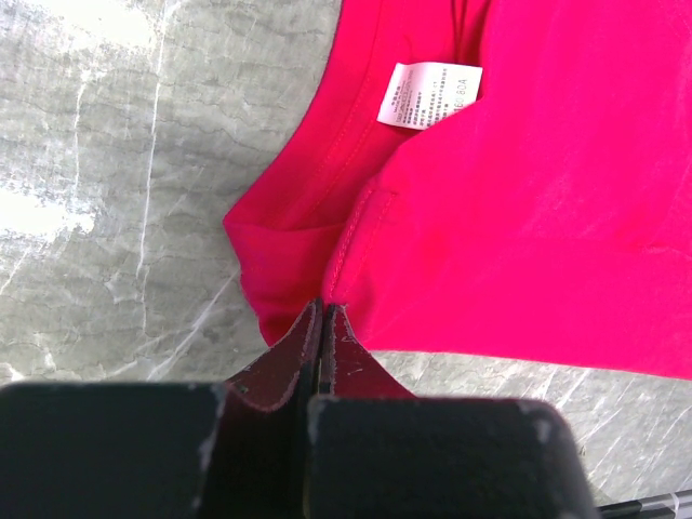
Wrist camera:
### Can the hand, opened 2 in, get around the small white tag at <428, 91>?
yes

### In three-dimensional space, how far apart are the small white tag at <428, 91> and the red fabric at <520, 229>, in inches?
4.0 in

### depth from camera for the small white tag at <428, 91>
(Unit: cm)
17.1 cm

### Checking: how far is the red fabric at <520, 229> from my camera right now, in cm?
23.1 cm

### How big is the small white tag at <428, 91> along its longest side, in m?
0.036 m

